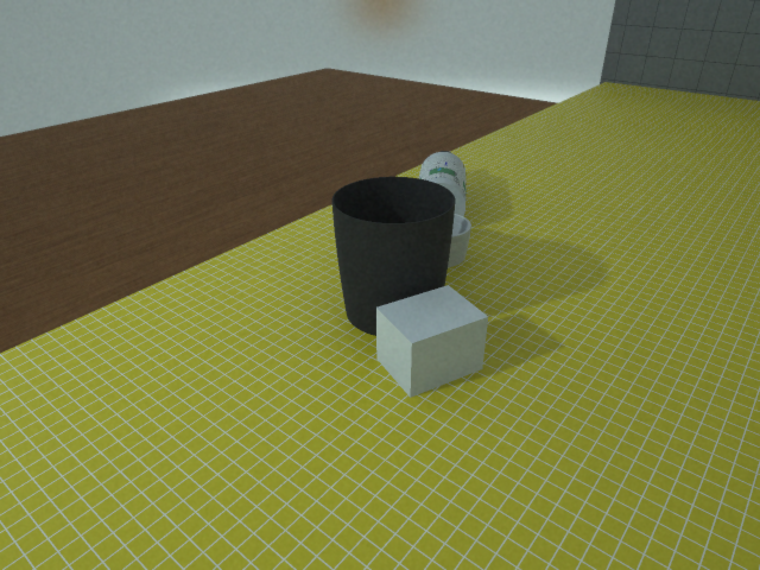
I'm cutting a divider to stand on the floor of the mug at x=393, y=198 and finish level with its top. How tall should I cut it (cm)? Approx. 9.5 cm.
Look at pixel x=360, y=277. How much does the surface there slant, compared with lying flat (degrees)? Approx. 86°.
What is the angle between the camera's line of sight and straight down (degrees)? Approx. 59°.
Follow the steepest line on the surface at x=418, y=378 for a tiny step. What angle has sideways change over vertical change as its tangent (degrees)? Approx. 0°.
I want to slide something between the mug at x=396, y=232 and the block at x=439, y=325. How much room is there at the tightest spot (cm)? Approx. 0.7 cm.
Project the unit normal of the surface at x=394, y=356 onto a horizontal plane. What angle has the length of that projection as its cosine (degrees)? Approx. 0°.
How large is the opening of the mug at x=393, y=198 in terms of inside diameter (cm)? Approx. 9.1 cm.
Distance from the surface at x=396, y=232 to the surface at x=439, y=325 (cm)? Approx. 7.1 cm.
